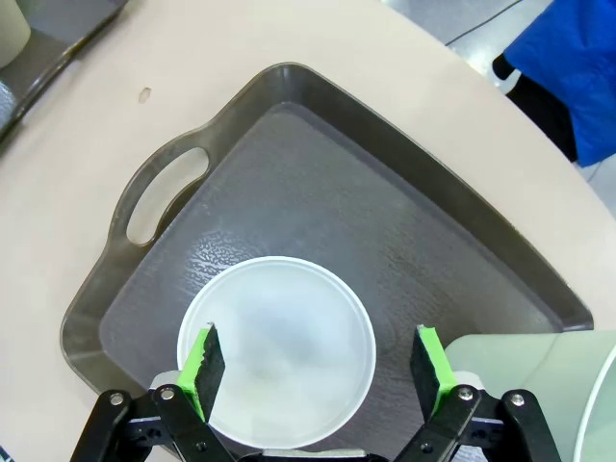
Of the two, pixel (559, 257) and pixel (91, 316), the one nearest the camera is pixel (91, 316).
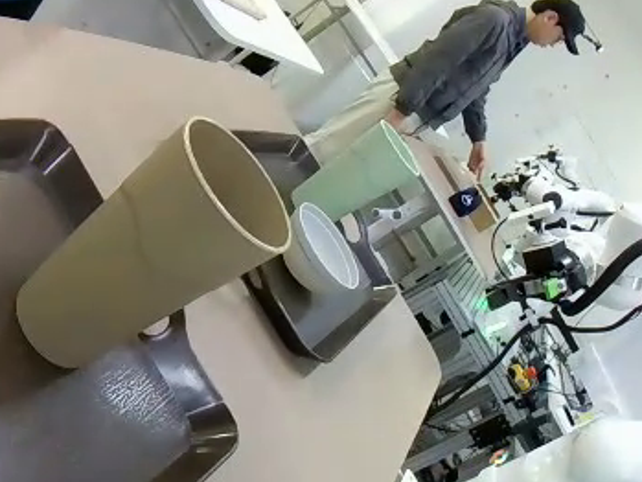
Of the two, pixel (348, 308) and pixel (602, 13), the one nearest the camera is pixel (348, 308).
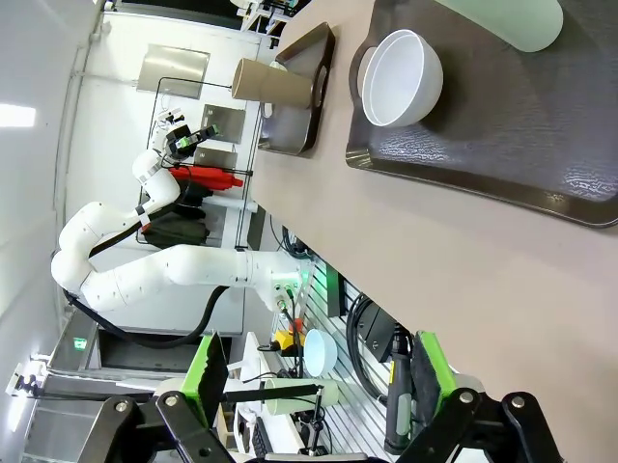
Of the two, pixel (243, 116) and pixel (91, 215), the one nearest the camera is pixel (91, 215).
